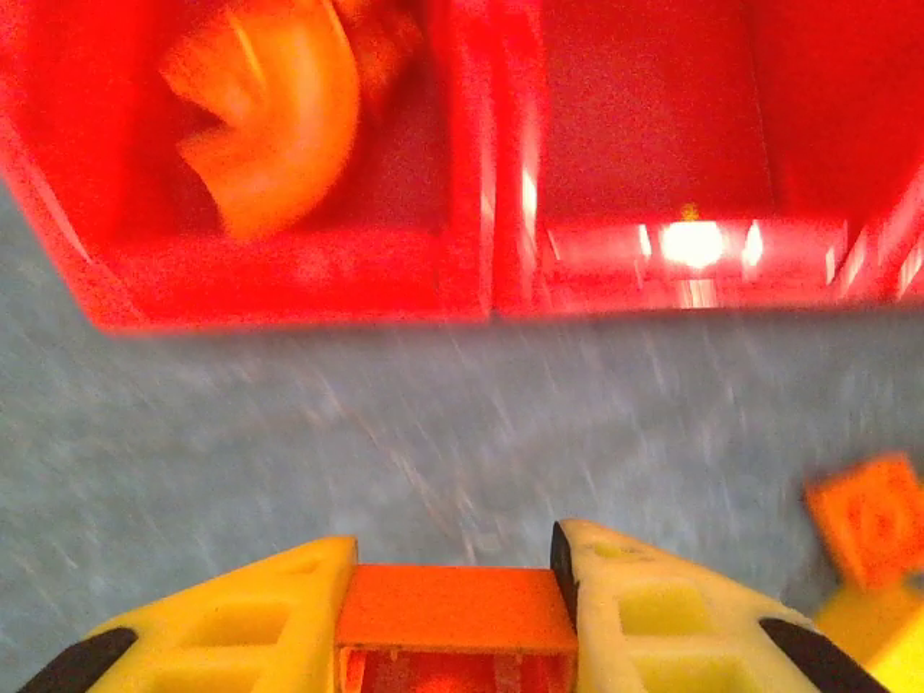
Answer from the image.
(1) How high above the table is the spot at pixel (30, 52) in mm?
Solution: 75 mm
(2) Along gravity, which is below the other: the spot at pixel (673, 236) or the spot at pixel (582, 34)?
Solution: the spot at pixel (582, 34)
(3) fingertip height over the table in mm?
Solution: 101 mm
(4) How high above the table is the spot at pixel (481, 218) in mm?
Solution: 56 mm
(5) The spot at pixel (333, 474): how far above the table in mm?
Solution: 0 mm
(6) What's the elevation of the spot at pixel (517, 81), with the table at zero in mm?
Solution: 80 mm
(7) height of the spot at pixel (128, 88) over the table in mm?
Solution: 37 mm
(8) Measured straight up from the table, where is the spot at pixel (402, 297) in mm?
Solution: 34 mm
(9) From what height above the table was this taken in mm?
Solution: 198 mm
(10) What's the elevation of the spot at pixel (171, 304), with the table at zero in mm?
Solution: 35 mm
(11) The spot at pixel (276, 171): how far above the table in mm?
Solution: 30 mm
